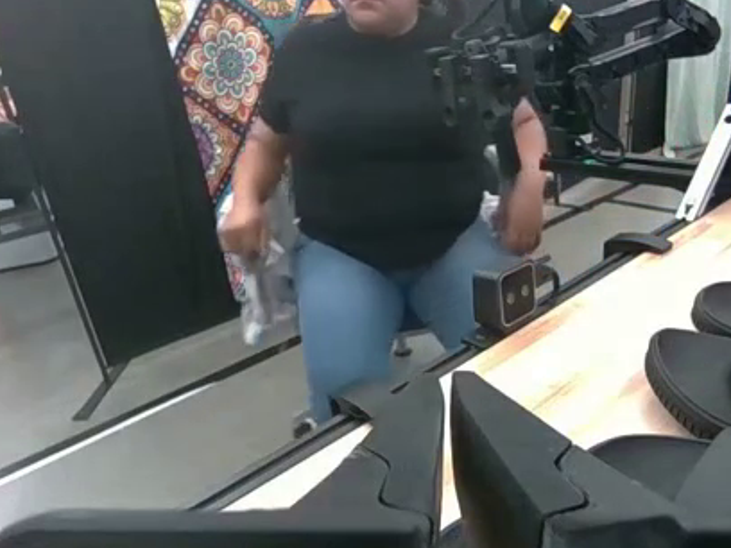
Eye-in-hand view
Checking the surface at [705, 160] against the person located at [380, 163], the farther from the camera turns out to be the person located at [380, 163].
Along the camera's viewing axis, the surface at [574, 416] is 34.8 cm out.
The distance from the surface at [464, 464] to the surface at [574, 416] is 28.9 cm.
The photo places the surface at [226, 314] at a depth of 210.8 cm.
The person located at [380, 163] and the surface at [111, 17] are 123.7 cm apart.
